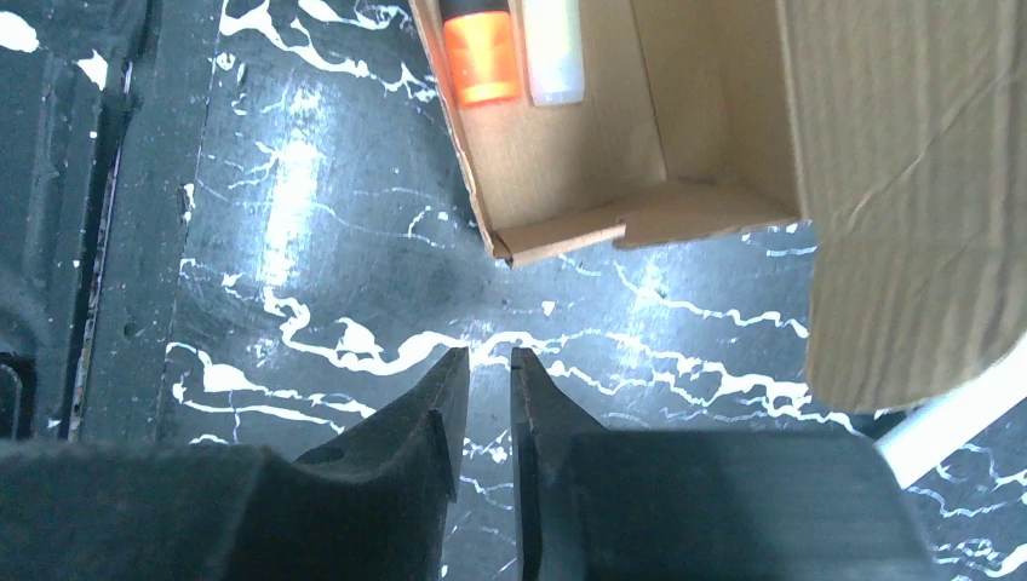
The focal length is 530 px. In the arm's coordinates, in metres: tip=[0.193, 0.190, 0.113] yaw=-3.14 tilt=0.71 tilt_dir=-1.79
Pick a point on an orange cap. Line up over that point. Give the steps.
Orange cap: pixel (480, 33)
Spot straight below the gripper: (455, 295)
Offset right in the image ~ 0.011 m
Offset up in the image ~ 0.109 m
Image right, in the arm's axes = (cos(yaw), sin(yaw)) = (cos(-3.14), sin(-3.14)) = (-1.000, -0.002)
Image up, in the arm's axes = (-sin(yaw), cos(yaw)) = (0.002, -1.000)
Move = offset right * image right + offset up * image up = 0.011 * (-1.000, -0.002) + 0.109 * (0.002, -1.000) = (-0.011, -0.109) m
Target = tip + move = (0.193, 0.190) + (-0.011, -0.109) = (0.182, 0.081) m
Length of the move = sqrt((-0.011)**2 + (-0.109)**2) = 0.110 m
Lined up to begin with (within 0.02 m)? 0.110 >= 0.02, so no
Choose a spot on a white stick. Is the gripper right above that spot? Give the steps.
White stick: pixel (950, 420)
Spot straight below the gripper: (455, 295)
Offset right in the image ~ 0.267 m
Offset up in the image ~ -0.076 m
Image right, in the arm's axes = (cos(yaw), sin(yaw)) = (cos(-3.14), sin(-3.14)) = (-1.000, -0.002)
Image up, in the arm's axes = (-sin(yaw), cos(yaw)) = (0.002, -1.000)
Move = offset right * image right + offset up * image up = 0.267 * (-1.000, -0.002) + (-0.076) * (0.002, -1.000) = (-0.267, 0.075) m
Target = tip + move = (0.193, 0.190) + (-0.267, 0.075) = (-0.074, 0.265) m
Length of the move = sqrt((-0.267)**2 + 0.075**2) = 0.277 m
Lined up (within 0.02 m)? 0.277 >= 0.02, so no
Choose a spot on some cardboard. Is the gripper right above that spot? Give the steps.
Cardboard: pixel (621, 162)
Spot straight below the gripper: (455, 295)
Offset right in the image ~ 0.079 m
Offset up in the image ~ 0.061 m
Image right, in the arm's axes = (cos(yaw), sin(yaw)) = (cos(-3.14), sin(-3.14)) = (-1.000, -0.002)
Image up, in the arm's axes = (-sin(yaw), cos(yaw)) = (0.002, -1.000)
Move = offset right * image right + offset up * image up = 0.079 * (-1.000, -0.002) + 0.061 * (0.002, -1.000) = (-0.079, -0.061) m
Target = tip + move = (0.193, 0.190) + (-0.079, -0.061) = (0.114, 0.129) m
Length of the move = sqrt((-0.079)**2 + (-0.061)**2) = 0.100 m
Lined up (within 0.02 m)? 0.100 >= 0.02, so no
